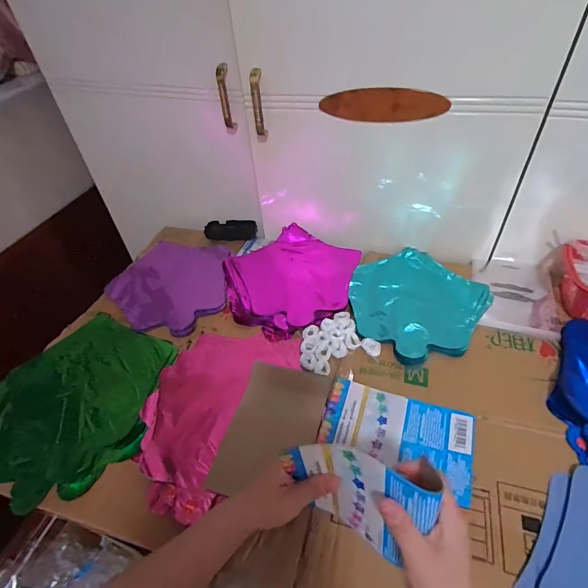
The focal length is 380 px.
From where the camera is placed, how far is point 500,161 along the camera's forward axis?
0.61 meters

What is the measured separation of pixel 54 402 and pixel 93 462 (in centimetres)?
12.6

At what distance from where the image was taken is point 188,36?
1.02 m

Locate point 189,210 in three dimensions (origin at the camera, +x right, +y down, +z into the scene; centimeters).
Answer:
(-33.4, -26.8, 120.3)

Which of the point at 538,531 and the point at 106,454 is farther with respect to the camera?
the point at 106,454

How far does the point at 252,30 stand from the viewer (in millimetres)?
564

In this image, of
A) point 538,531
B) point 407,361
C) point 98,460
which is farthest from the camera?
point 407,361

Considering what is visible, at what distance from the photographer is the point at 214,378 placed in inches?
22.18

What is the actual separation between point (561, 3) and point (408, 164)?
0.947 feet

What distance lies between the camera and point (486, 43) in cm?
58.5

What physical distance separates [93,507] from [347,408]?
34.1 centimetres

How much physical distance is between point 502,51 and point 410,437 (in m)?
0.60

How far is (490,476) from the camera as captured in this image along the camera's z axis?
451 mm

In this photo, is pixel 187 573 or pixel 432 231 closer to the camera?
pixel 187 573

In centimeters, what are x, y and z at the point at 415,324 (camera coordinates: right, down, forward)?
(19.4, 4.9, 60.1)

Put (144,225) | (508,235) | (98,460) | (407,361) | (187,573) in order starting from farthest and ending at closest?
(144,225)
(508,235)
(407,361)
(98,460)
(187,573)

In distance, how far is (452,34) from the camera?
1.921ft

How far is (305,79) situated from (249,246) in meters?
0.34

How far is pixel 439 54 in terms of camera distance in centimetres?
60.1

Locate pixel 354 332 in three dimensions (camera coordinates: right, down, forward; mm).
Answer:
(97, 61, 606)

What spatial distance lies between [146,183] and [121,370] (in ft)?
2.26

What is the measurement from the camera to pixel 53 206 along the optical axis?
1.22 meters

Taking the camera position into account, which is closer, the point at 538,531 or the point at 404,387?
the point at 538,531
